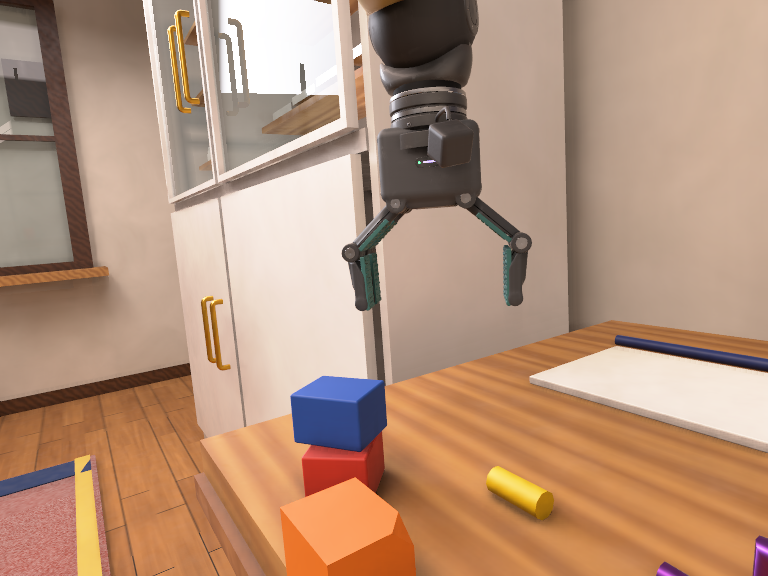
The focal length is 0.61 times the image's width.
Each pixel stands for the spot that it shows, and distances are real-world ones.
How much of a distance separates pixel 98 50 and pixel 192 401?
2.32 m

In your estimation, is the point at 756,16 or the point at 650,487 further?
the point at 756,16

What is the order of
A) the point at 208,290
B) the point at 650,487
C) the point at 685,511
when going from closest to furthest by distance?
the point at 685,511, the point at 650,487, the point at 208,290

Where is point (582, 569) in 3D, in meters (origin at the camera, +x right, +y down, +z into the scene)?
(0.115, 0.163, 0.276)

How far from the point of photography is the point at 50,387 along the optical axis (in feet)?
9.96

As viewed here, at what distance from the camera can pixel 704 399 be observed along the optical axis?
1.567 ft

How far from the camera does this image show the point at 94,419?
273.8 cm

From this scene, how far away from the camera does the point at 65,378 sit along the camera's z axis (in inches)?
121.13

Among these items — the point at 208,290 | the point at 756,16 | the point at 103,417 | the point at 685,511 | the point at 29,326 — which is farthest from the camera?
the point at 29,326

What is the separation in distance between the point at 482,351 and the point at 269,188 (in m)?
0.59

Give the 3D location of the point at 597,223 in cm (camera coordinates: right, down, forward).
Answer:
(51.4, -15.5, 114.6)

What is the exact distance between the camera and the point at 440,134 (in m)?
0.32

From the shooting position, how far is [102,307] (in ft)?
10.38

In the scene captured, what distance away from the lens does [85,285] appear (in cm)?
310.1

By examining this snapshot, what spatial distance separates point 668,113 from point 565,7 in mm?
382

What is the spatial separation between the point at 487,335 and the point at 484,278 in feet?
0.37

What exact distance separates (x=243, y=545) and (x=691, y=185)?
3.371ft

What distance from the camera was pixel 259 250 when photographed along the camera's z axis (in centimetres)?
119.7

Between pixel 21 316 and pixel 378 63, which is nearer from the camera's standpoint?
pixel 378 63

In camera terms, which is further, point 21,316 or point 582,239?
point 21,316

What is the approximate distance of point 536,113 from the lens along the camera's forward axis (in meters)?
0.95

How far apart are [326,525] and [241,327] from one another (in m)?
1.23

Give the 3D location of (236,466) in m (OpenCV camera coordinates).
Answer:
(-0.133, 0.161, 0.429)
